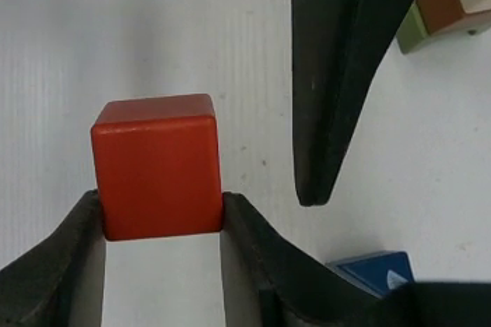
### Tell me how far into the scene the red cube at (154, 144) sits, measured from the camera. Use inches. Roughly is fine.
I'd estimate 5 in.

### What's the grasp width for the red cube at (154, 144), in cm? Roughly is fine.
I'd estimate 3 cm.

